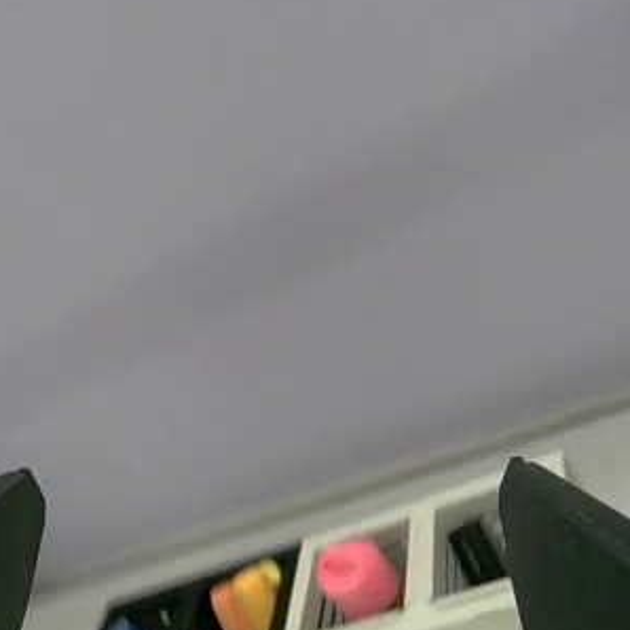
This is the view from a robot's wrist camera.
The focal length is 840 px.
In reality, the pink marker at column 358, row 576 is 0.041 m wide.
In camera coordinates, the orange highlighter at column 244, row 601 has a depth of 0.555 m.
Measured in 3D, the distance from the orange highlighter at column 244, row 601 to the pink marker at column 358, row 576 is 0.108 m.
